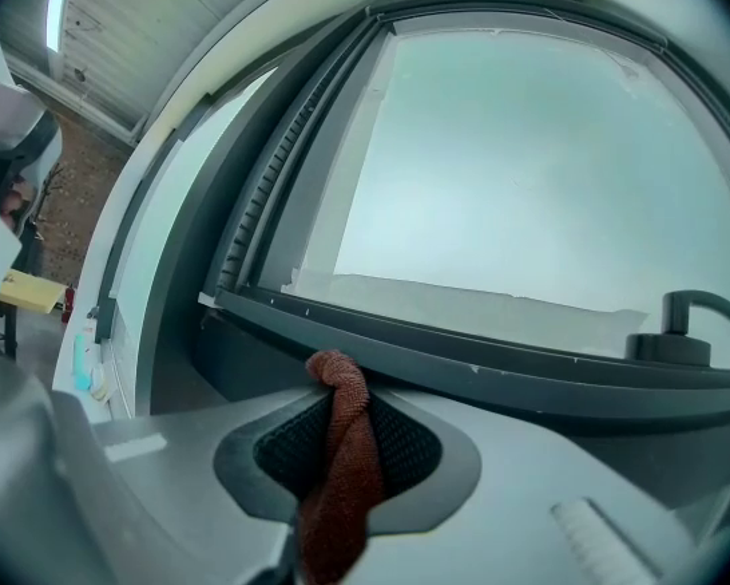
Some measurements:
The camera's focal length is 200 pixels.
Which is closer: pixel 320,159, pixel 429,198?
pixel 429,198

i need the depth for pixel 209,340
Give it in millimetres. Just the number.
165

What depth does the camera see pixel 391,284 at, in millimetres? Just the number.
192

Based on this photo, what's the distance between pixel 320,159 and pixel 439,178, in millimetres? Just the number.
149

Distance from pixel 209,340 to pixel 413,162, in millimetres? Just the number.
296

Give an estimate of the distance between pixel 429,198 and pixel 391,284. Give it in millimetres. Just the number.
100

